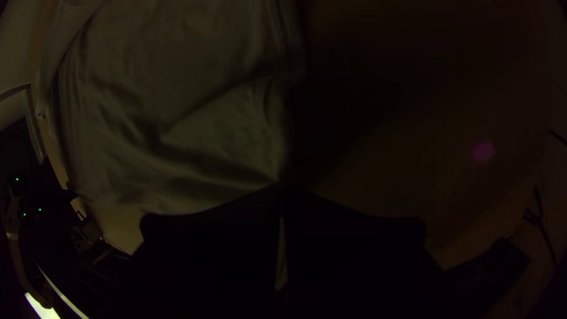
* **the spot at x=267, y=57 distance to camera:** 111 mm
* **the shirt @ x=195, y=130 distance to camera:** 125 mm
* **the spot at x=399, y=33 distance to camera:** 92 mm
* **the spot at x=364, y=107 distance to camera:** 113 mm
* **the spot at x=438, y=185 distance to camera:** 122 mm
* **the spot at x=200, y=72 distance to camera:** 124 mm
